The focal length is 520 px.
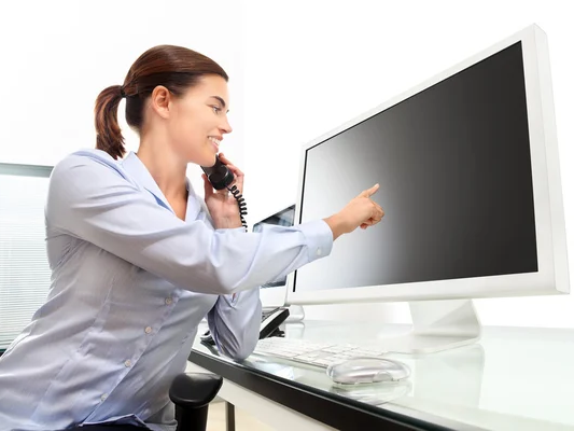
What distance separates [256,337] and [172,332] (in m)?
0.21

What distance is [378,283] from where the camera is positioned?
109cm

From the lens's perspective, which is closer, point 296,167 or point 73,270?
point 73,270

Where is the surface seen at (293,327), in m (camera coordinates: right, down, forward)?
(0.02, 0.38, 1.77)

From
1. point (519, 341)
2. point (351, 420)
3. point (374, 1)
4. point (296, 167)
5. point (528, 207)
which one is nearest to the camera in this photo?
point (351, 420)

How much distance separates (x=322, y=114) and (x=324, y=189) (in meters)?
1.14

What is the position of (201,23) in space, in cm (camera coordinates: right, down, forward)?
(-57, -128, 347)

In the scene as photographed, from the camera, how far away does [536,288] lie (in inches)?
29.6

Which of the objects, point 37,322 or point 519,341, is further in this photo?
point 519,341

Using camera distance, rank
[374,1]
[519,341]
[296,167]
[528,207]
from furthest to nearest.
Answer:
[296,167] → [374,1] → [519,341] → [528,207]

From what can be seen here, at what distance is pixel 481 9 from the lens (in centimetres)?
154

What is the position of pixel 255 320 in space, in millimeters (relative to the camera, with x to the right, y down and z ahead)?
(-69, 233, 1148)

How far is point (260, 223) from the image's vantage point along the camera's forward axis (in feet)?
7.55

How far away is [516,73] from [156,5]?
9.82 feet

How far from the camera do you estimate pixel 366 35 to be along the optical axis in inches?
83.1

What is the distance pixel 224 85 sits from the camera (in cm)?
114

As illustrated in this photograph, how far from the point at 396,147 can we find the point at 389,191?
0.10 metres

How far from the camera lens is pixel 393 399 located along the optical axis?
63 cm

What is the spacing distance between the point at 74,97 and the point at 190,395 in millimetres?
2659

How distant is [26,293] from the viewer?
282 cm

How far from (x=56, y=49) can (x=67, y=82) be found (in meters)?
0.21

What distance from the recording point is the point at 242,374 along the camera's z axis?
1.00m
